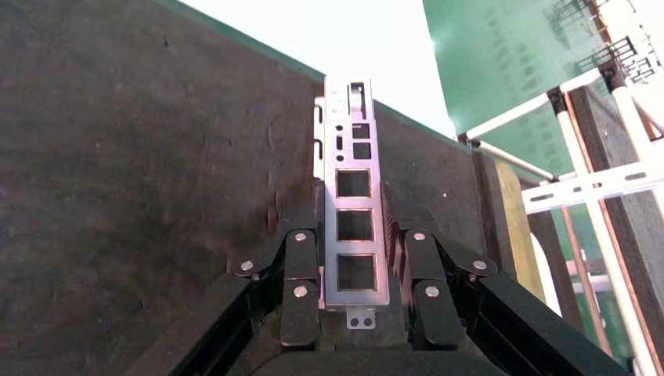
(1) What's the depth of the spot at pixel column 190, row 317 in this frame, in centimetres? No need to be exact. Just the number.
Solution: 9
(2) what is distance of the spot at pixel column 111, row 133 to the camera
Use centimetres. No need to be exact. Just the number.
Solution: 14
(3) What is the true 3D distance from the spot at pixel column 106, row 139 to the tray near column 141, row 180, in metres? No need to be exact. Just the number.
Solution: 0.02
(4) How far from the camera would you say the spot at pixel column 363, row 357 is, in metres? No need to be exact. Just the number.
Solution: 0.07
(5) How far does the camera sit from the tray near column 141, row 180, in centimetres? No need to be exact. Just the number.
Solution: 14
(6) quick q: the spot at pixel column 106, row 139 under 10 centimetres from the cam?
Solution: no
